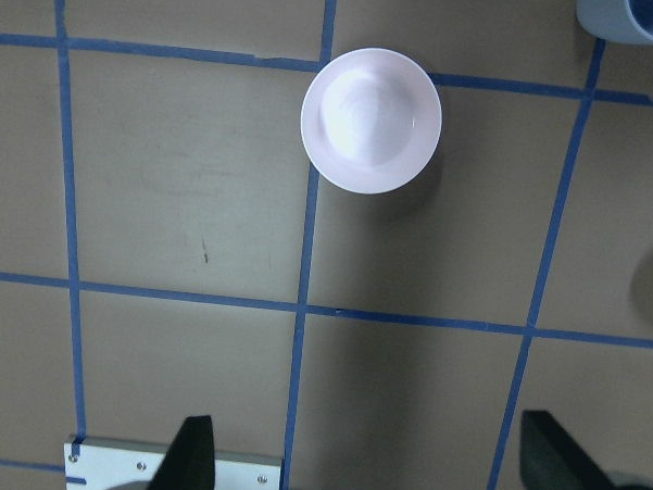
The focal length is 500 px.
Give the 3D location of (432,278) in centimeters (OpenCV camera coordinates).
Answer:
(10.7, 3.4, 50.6)

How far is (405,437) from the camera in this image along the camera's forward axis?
560 mm

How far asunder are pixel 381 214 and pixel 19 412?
18.17 inches

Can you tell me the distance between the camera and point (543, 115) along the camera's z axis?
459mm

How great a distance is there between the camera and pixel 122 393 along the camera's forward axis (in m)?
0.554

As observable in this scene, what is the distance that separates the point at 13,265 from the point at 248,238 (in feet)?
0.806

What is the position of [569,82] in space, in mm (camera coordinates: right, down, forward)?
(219, -147, 450)

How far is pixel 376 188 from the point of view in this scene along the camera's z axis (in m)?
0.469

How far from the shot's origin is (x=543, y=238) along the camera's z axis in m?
0.491

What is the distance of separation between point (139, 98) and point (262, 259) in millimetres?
190

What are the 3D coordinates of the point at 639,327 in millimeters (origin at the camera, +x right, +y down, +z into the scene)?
(321, 85, 515)

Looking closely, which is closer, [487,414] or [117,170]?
[117,170]

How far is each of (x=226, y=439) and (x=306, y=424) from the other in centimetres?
9.3

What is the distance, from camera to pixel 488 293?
509 mm

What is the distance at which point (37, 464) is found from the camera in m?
0.584

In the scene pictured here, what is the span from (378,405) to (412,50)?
364 millimetres

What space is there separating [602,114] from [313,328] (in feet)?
1.127

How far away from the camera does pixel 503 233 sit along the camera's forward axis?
491 mm

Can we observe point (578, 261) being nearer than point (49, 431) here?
Yes

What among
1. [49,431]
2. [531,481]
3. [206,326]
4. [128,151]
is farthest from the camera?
[49,431]

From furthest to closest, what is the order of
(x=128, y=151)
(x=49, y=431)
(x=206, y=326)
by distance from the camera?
1. (x=49, y=431)
2. (x=206, y=326)
3. (x=128, y=151)

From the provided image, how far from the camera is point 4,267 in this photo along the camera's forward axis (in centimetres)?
51.6

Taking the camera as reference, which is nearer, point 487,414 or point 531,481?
point 531,481
